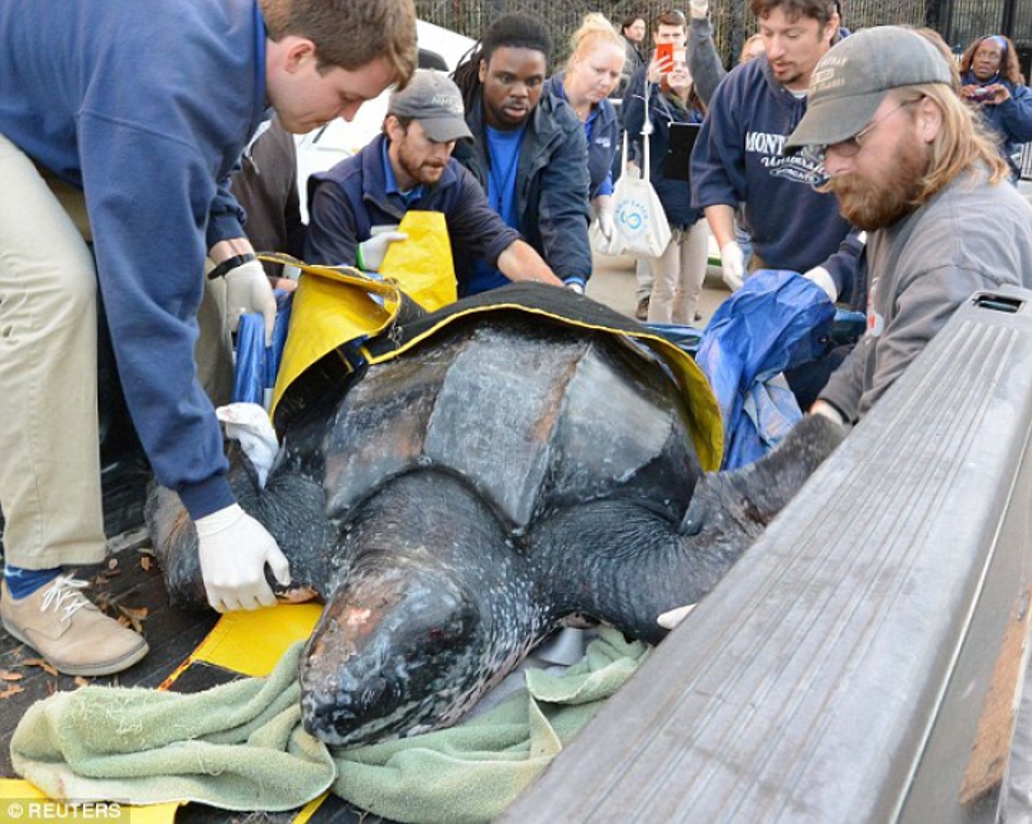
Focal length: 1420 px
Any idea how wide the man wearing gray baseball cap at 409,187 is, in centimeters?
Something like 50.3cm.
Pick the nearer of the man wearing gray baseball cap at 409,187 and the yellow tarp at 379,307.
The yellow tarp, by the look of it.
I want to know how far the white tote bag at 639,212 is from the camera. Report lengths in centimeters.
Looks like 476.8cm.
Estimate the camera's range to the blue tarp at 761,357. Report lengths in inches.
It's about 121.7in away.
